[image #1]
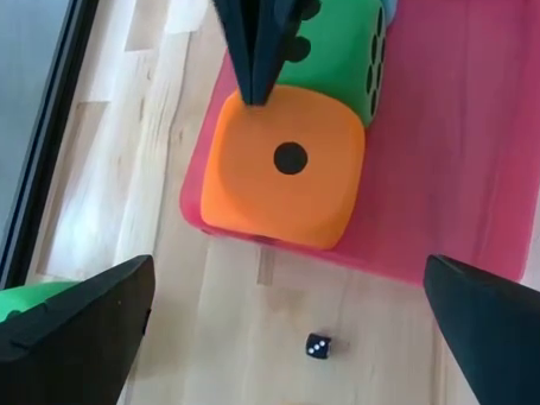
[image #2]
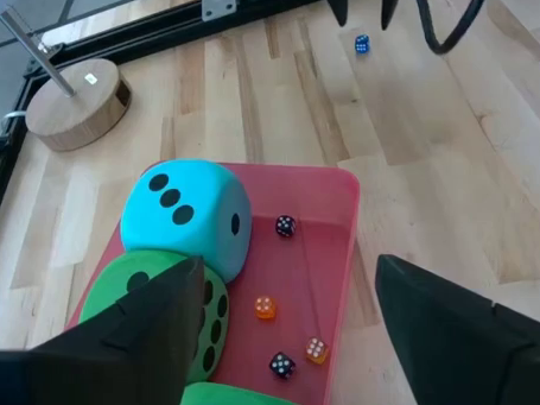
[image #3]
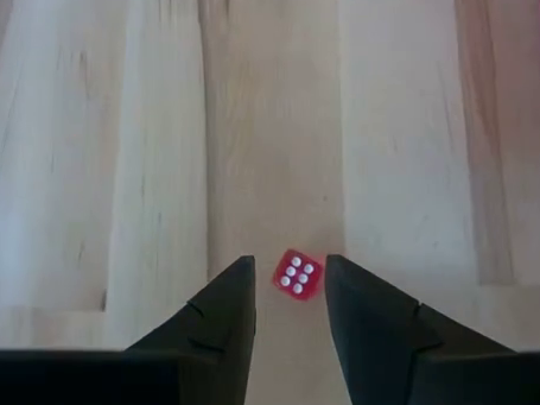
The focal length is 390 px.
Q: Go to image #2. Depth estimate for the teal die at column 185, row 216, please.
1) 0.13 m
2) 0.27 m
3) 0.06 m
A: 2
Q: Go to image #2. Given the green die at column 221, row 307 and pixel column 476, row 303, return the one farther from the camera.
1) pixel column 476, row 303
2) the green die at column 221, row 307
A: 2
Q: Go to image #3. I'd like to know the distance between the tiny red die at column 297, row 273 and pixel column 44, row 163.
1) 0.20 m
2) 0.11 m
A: 2
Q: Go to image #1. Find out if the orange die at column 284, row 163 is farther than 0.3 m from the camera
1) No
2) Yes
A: 1
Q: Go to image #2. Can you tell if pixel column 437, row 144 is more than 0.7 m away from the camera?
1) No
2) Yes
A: 1
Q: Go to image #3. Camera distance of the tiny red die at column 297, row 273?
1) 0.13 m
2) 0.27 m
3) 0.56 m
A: 1
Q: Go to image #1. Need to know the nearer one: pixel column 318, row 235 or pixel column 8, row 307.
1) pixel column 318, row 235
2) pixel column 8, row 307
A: 1
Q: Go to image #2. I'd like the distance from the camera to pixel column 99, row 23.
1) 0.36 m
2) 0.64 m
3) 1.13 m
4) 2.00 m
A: 2
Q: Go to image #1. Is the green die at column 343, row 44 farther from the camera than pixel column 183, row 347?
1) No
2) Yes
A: 1
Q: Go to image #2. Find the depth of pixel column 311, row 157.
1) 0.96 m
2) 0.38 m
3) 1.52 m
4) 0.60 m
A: 2
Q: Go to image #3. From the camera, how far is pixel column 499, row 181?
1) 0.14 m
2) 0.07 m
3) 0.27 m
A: 1
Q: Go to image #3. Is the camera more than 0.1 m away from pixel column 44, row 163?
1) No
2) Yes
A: 2
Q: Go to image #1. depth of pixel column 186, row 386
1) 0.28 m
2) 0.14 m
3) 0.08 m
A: 1
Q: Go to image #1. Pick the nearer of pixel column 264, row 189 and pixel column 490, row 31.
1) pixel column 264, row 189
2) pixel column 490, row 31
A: 1
